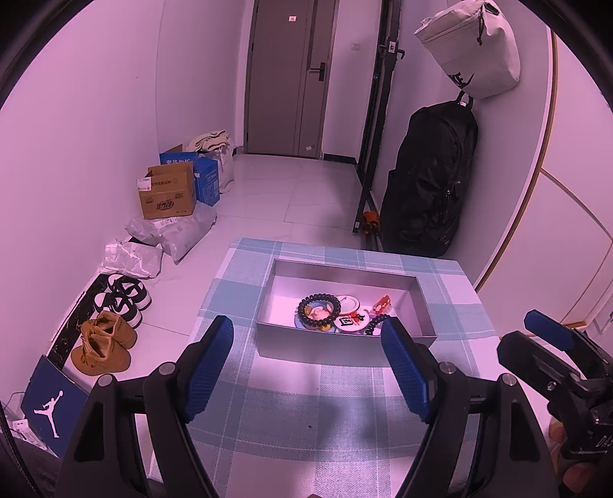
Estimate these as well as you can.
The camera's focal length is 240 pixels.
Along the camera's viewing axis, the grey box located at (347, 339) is 20.8 cm out.
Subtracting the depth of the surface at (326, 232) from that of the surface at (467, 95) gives -86.6 cm.
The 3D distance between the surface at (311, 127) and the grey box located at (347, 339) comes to 248.8 cm.
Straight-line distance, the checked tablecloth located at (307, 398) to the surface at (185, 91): 170.1 cm.
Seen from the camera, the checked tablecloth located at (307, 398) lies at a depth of 20.9 cm.
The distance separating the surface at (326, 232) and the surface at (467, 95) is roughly 96.6 cm.
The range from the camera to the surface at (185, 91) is 108.4 cm.
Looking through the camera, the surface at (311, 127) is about 220.8 cm away.
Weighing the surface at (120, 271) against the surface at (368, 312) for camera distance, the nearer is the surface at (368, 312).
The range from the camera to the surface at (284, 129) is 223.3 cm.
